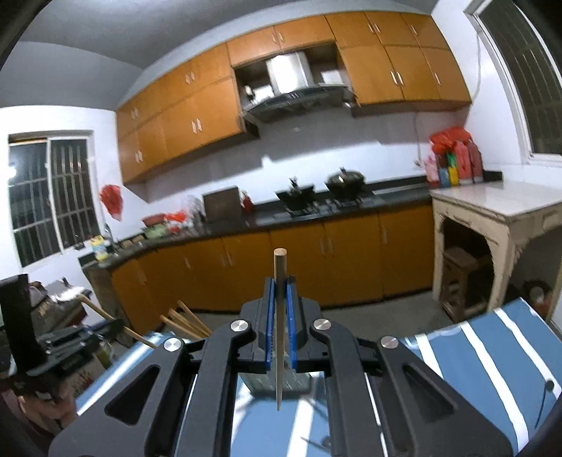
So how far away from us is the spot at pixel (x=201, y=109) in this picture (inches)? 63.4 in.
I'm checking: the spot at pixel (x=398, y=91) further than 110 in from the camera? No
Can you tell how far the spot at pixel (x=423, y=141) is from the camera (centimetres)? Maybe 158.7 cm.
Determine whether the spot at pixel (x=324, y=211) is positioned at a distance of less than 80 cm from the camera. No
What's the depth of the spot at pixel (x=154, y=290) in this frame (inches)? That's 67.2 in.
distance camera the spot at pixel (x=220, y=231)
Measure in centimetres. Around 164.9 cm.
